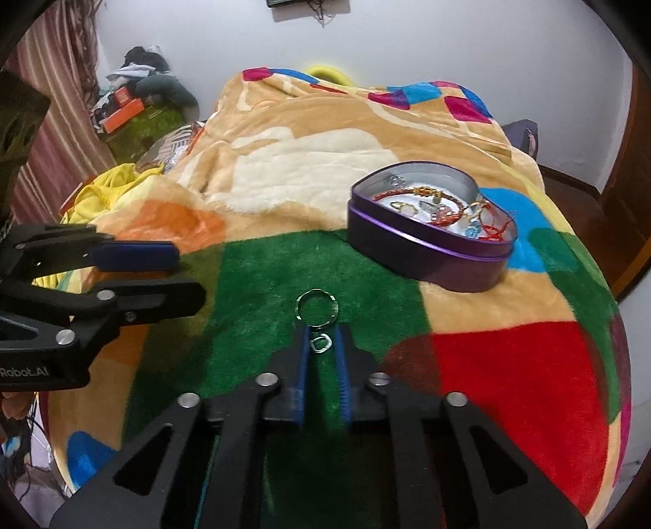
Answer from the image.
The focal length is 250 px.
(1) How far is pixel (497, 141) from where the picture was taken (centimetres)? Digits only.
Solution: 38.3
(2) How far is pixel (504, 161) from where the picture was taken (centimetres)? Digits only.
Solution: 31.1
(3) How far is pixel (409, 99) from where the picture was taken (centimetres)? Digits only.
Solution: 53.2
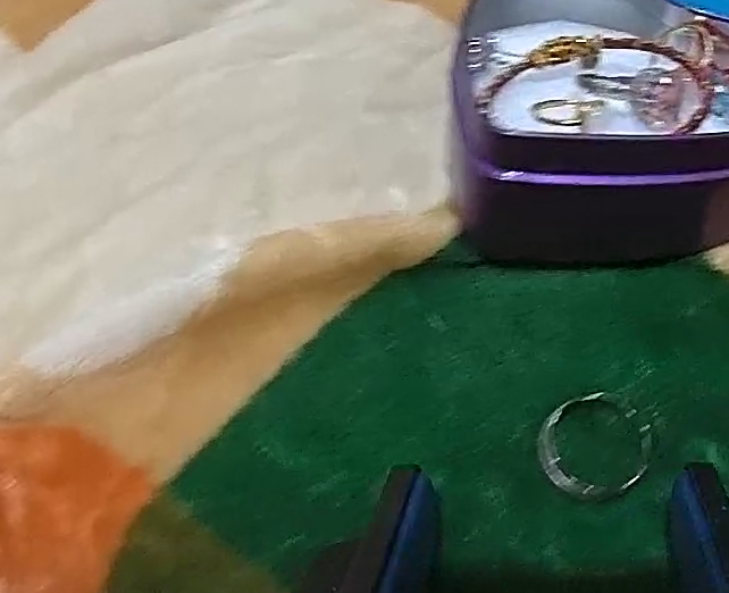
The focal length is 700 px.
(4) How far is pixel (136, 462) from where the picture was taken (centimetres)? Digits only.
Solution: 13.9
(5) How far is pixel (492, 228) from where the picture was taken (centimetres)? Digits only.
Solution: 15.1
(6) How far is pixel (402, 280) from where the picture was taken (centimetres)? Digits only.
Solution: 15.8
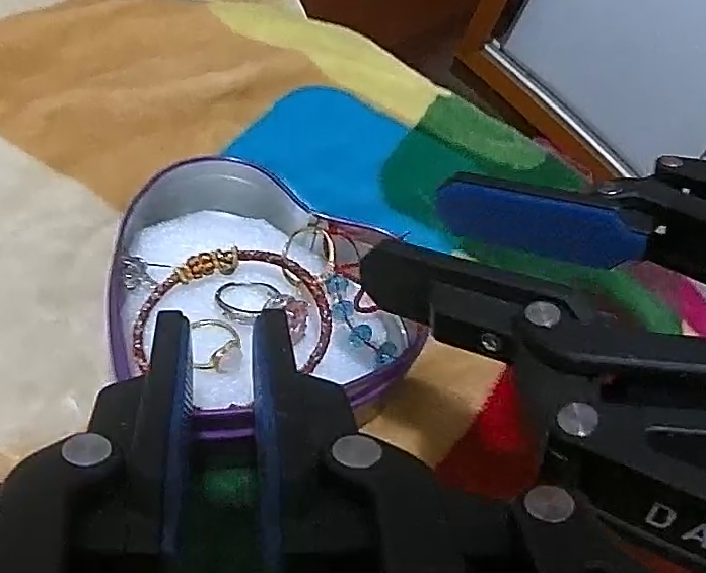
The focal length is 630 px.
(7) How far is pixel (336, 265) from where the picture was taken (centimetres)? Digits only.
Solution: 20.0
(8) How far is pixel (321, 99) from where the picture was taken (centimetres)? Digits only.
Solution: 27.7
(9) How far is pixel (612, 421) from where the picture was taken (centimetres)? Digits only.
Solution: 9.4
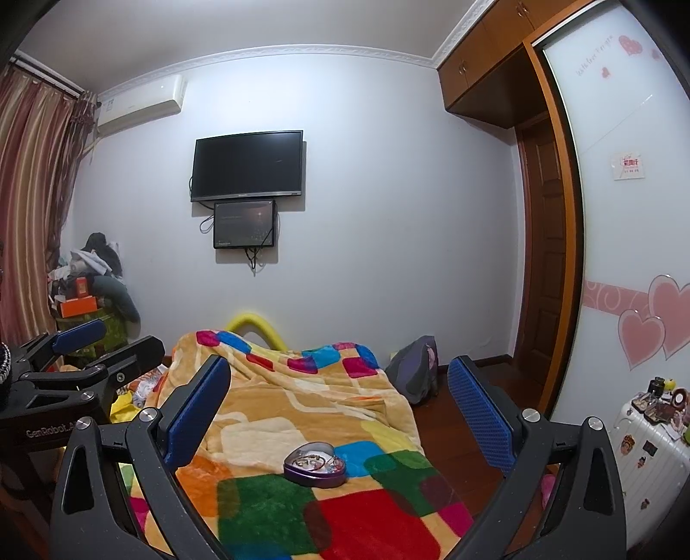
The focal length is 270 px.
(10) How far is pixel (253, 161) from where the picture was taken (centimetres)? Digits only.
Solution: 146.5
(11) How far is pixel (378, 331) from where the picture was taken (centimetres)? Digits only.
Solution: 175.7
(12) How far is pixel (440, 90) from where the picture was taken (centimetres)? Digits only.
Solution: 157.1
